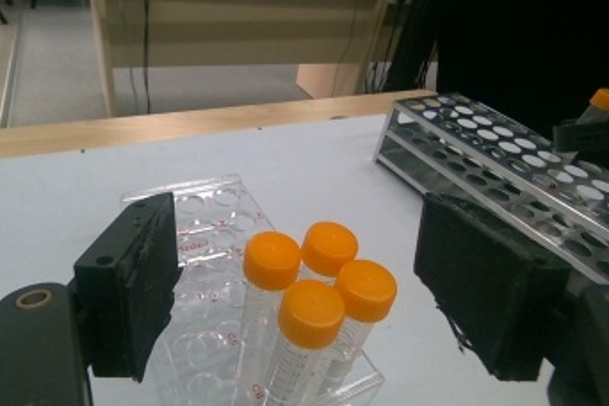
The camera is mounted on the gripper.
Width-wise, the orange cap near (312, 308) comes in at 1.9cm.
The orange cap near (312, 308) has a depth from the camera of 12.2cm.
